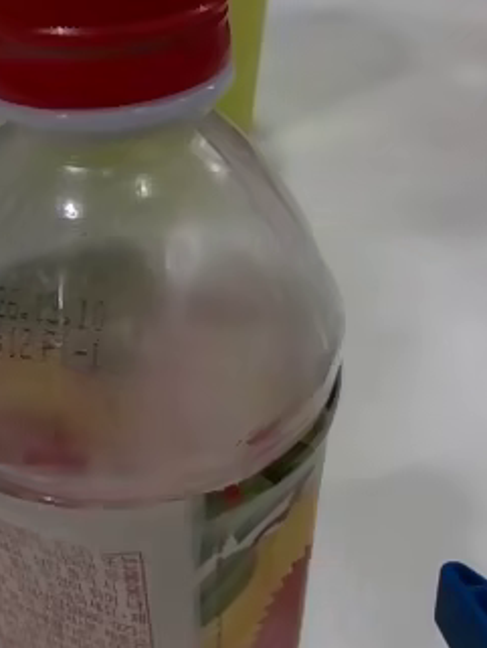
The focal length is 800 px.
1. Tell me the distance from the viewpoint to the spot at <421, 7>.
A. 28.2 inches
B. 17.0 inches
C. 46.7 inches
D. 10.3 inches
A
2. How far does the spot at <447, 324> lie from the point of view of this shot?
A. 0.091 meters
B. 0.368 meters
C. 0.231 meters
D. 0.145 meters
B
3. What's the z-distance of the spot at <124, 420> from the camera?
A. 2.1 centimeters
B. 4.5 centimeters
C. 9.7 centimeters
C
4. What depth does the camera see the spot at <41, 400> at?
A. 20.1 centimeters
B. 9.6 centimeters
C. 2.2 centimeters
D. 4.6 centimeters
B
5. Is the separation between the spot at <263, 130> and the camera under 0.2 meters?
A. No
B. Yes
A
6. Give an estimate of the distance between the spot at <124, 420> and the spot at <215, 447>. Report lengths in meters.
0.013 meters
